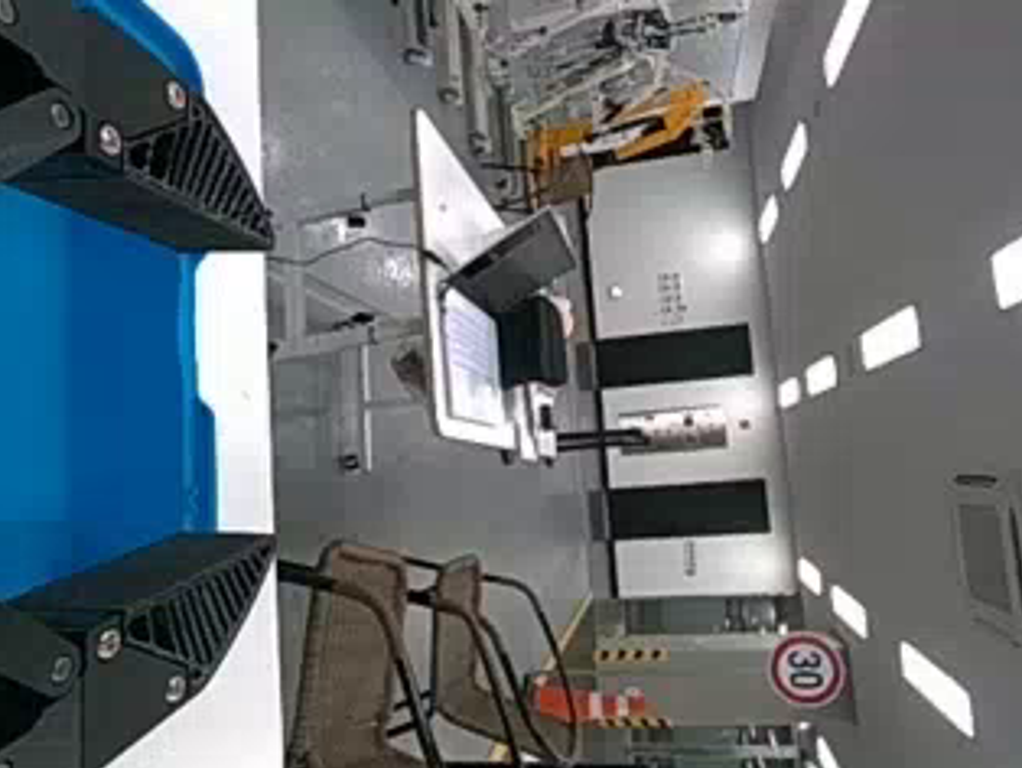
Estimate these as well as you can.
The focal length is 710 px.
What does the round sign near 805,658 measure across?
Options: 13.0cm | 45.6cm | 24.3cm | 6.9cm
45.6cm
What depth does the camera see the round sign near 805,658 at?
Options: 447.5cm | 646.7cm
447.5cm
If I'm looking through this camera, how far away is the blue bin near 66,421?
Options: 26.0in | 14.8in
14.8in
